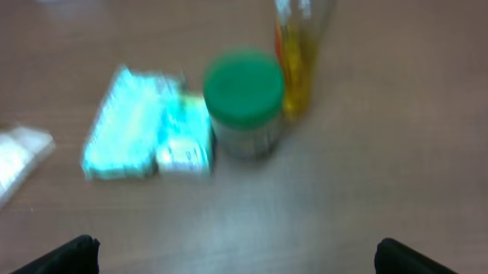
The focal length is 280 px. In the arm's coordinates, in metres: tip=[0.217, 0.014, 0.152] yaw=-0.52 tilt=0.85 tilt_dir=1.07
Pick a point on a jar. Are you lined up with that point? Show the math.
Jar: pixel (243, 78)
Where the gripper would land if lowered straight down: (248, 264)
Gap right in the picture ~ -0.004 m
Gap up in the picture ~ 0.131 m
Picture right, in the arm's axes = (cos(yaw), sin(yaw)) = (cos(-0.52), sin(-0.52)) = (0.868, -0.497)
Picture up, in the arm's axes = (-sin(yaw), cos(yaw)) = (0.497, 0.868)
Move = gap right * picture right + gap up * picture up = -0.004 * (0.868, -0.497) + 0.131 * (0.497, 0.868) = (0.062, 0.116) m
New position = tip + move = (0.217, 0.014) + (0.062, 0.116) = (0.279, 0.130) m
Distance to move = sqrt(0.062**2 + 0.116**2) = 0.132 m
Lined up (within 0.02 m)? 0.132 >= 0.02, so no
